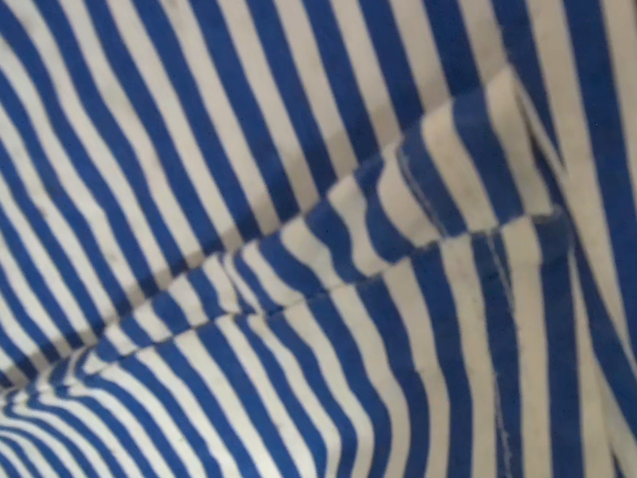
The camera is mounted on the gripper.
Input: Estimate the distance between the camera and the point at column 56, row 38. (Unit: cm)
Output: approximately 9.8cm
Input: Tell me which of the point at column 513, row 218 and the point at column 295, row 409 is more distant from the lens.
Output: the point at column 295, row 409
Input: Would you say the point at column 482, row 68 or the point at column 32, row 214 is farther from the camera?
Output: the point at column 32, row 214
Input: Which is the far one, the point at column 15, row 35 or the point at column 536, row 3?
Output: the point at column 15, row 35
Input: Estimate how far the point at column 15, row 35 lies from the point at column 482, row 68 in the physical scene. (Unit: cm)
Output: approximately 8.2cm
